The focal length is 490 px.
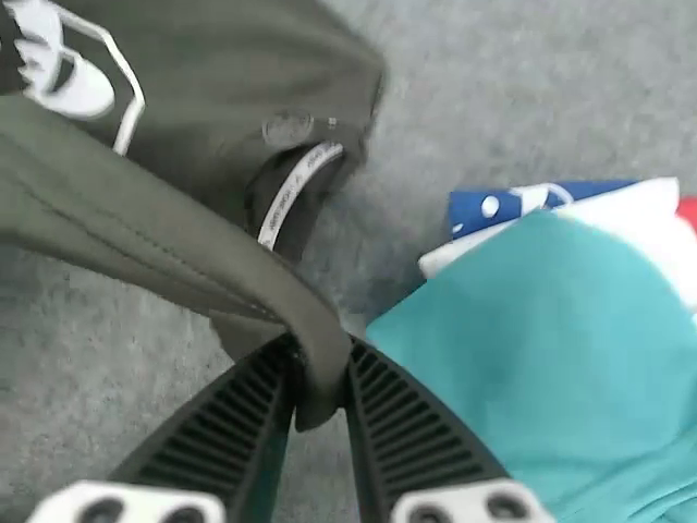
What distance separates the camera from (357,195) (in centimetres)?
30.0

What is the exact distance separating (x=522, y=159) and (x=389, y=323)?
147 millimetres

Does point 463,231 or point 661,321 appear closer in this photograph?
point 661,321

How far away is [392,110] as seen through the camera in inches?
12.27

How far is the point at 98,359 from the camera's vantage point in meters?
0.26

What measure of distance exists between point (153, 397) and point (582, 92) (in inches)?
13.25

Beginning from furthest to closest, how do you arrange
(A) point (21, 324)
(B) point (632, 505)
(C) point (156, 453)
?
(A) point (21, 324) > (B) point (632, 505) > (C) point (156, 453)

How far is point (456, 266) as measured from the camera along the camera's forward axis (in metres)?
0.26

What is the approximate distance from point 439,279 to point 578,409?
0.09 metres

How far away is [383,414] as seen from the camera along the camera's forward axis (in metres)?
0.10

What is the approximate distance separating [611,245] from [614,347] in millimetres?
50

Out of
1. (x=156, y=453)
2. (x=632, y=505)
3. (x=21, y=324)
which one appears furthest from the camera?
(x=21, y=324)

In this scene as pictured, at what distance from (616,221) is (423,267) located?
0.343ft

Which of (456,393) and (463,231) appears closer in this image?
(456,393)

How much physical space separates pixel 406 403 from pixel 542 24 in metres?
0.33

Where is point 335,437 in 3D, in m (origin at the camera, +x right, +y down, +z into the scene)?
(-0.013, 0.100, 0.281)

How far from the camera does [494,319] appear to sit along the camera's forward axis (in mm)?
251

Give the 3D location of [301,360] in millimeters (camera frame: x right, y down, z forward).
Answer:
(-14, 24, 120)

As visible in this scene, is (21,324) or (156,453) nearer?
(156,453)

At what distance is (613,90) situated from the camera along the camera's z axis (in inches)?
13.79

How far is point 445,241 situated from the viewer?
30.9 cm

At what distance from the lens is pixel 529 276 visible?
0.24 m

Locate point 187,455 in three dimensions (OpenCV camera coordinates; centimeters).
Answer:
(-3.0, 3.3, 8.5)
